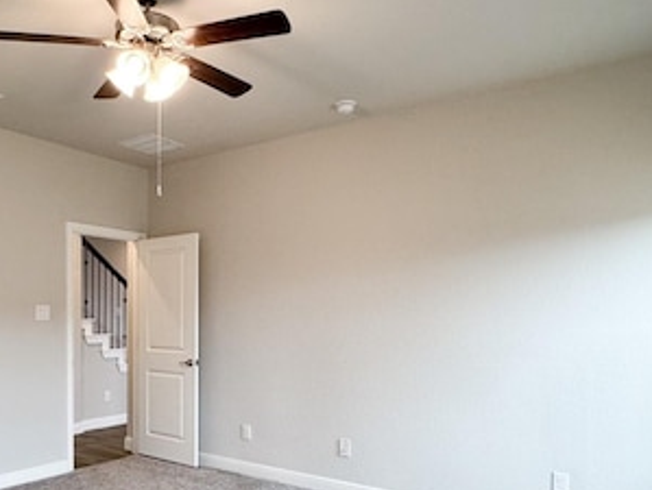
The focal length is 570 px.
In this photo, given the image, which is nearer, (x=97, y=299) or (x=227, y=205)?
(x=227, y=205)

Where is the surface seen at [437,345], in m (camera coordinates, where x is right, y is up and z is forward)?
(0.72, -0.70, 3.97)

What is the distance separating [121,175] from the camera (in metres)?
5.30

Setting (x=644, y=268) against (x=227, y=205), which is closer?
(x=644, y=268)

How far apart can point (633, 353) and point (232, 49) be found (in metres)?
2.76

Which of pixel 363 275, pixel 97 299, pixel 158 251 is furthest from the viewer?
pixel 97 299

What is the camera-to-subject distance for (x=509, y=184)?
3.91 metres

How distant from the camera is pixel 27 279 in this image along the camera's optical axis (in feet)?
14.1

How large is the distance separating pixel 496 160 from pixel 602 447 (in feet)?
6.02

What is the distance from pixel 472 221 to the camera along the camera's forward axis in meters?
3.98

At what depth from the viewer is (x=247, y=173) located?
4980mm

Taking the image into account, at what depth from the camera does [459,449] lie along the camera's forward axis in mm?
3794

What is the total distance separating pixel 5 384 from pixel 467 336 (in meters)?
3.44

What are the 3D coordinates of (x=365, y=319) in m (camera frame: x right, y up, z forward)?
(0.26, -0.57, 4.25)

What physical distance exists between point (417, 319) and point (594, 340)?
104 centimetres

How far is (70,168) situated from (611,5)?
386cm

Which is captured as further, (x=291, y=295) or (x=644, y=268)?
(x=291, y=295)

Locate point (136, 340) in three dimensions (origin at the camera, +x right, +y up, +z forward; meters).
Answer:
(-1.86, -0.94, 5.26)

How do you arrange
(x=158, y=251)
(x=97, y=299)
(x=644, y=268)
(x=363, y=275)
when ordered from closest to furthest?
(x=644, y=268)
(x=363, y=275)
(x=158, y=251)
(x=97, y=299)

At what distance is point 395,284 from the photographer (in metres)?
4.18

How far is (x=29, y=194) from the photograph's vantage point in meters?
4.42

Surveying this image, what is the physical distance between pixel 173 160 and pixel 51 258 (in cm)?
147

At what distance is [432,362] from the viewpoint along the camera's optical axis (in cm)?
397
